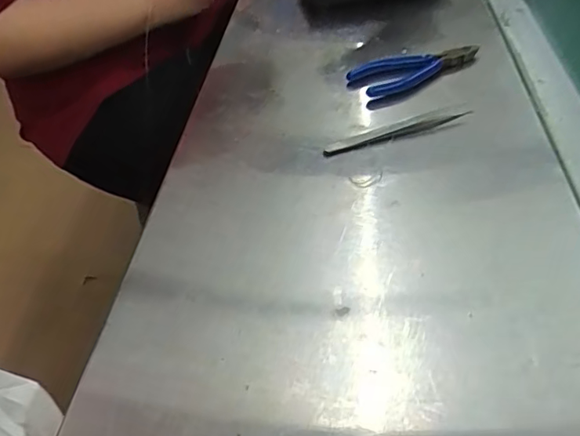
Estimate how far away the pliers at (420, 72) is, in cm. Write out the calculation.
Opposite edges: (345, 78), (479, 48)
Physical size across the line of sight ~ 13.2 cm
Size in pixels = sqrt((479 - 345)**2 + (78 - 48)**2) = 137 px
Focal length ~ 540 px
Distance from the camera = focal length * physical size / size in pixels = 540 * 13.2 / 137 = 52.0 cm
